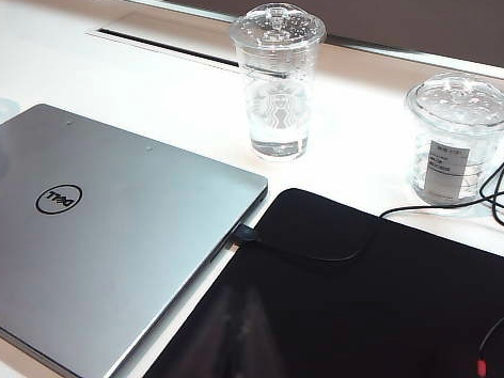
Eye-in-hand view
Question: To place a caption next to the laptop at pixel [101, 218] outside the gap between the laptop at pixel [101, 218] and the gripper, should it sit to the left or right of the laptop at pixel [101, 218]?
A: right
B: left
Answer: B

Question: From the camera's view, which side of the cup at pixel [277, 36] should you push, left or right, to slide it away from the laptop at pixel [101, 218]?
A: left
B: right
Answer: A

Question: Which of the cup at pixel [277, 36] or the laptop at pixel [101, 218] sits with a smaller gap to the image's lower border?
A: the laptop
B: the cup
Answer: A

